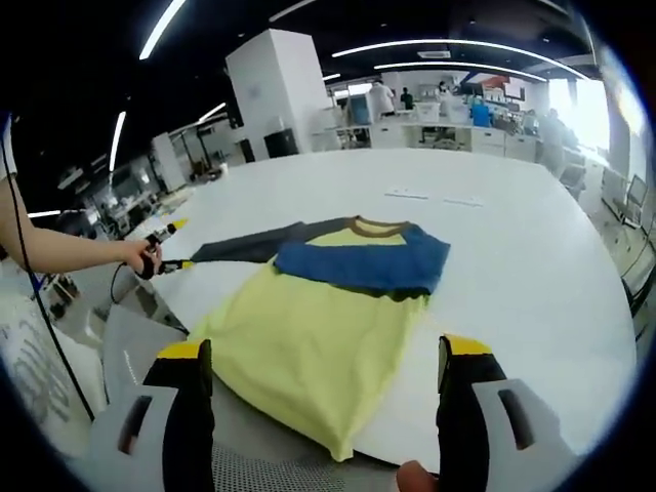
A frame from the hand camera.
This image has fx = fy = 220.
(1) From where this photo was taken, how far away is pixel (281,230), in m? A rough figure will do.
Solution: Approximately 0.56 m.
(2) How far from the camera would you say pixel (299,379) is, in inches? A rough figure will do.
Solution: Approximately 9 in.
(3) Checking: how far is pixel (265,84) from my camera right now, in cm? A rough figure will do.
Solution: Approximately 240 cm.
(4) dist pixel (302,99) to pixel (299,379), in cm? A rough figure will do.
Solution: Approximately 332 cm.
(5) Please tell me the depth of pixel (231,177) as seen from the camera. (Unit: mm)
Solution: Approximately 1367 mm.
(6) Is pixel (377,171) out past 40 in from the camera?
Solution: No.
